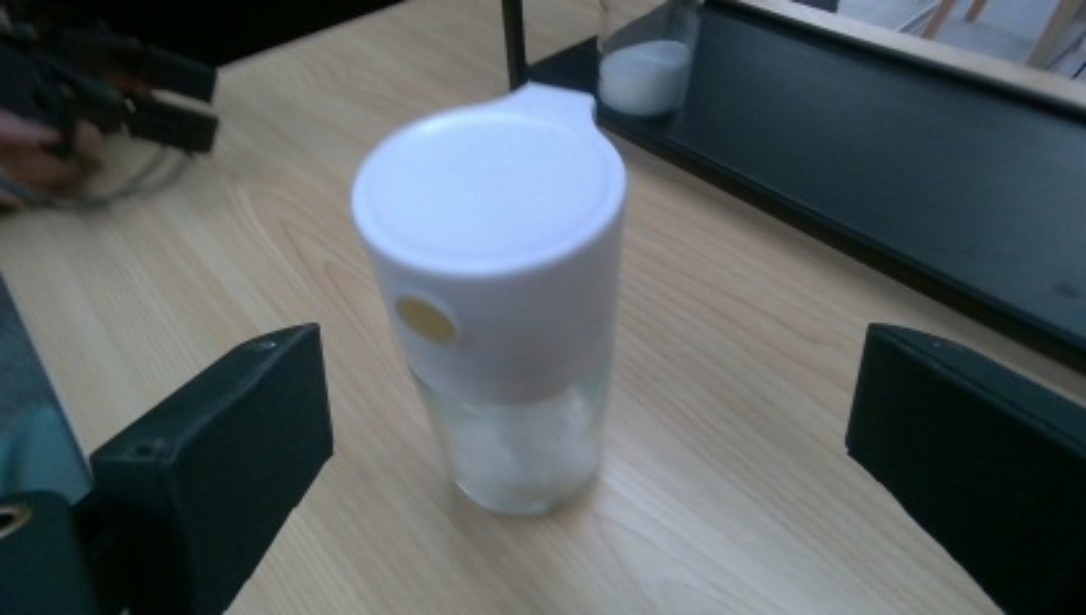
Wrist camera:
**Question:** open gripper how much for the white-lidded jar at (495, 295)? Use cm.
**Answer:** 5.3 cm

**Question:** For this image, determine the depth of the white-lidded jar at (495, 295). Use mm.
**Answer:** 106 mm

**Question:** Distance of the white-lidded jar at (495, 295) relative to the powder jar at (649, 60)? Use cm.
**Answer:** 27.2 cm

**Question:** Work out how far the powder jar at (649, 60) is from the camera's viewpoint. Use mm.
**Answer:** 326 mm

